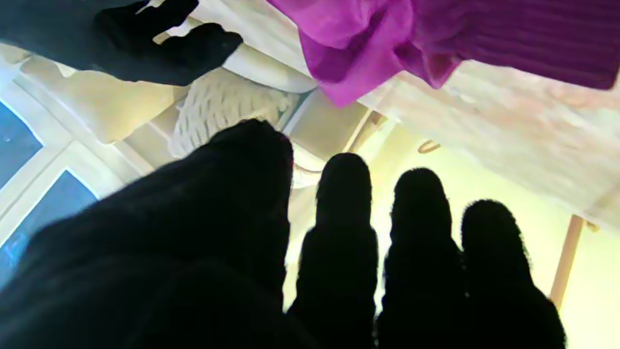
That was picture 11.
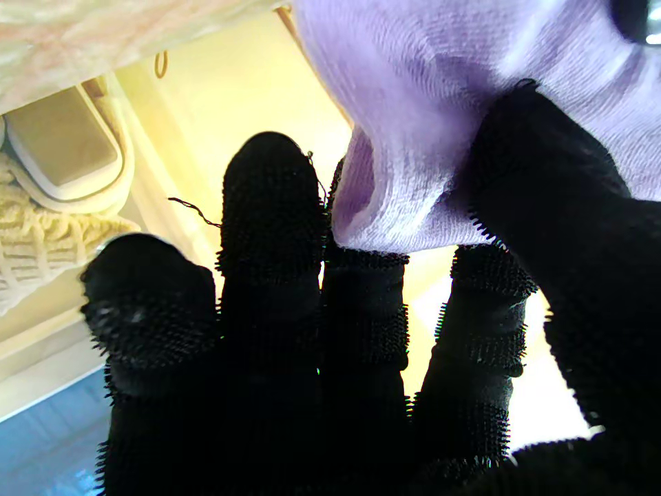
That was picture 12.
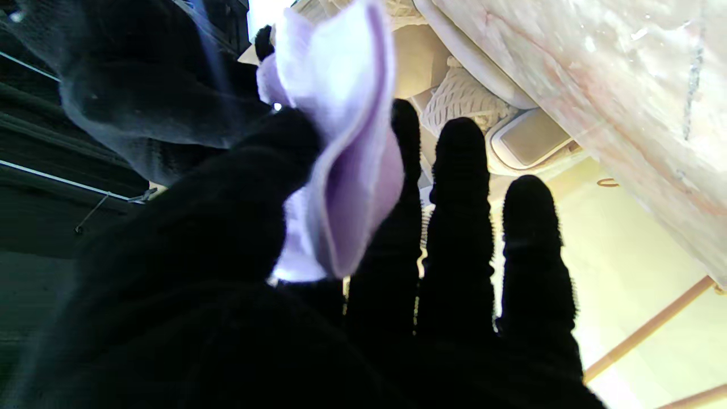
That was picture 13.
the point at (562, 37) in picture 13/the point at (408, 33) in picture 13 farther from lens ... the point at (408, 33) in picture 13
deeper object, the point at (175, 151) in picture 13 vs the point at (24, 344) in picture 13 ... the point at (24, 344) in picture 13
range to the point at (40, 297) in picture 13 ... 1.696 meters
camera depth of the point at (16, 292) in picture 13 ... 1.618 meters
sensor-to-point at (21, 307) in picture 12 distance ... 0.442 meters
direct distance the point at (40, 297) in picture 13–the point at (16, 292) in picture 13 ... 0.105 meters
